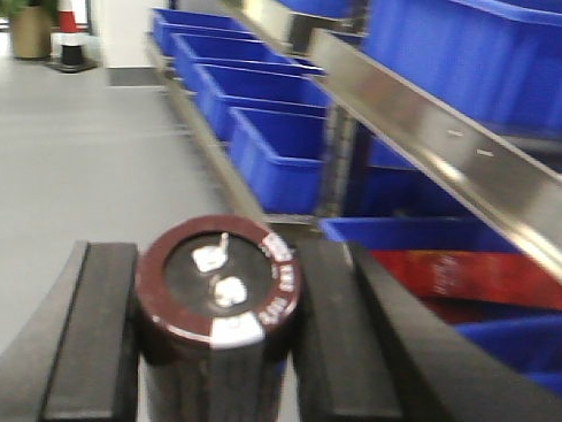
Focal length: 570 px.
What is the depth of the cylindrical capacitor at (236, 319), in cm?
9.9
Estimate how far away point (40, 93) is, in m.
2.994
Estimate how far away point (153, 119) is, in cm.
277.8
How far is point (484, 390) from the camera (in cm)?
7.2
